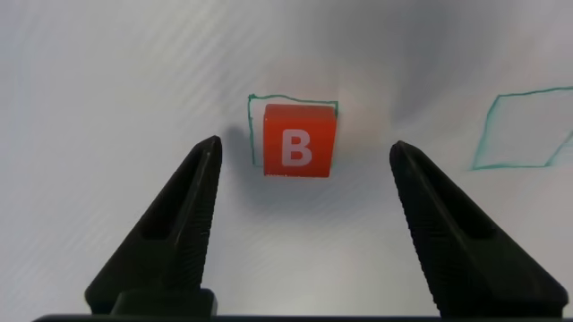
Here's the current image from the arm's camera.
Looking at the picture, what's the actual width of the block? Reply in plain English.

I'd put it at 30mm.

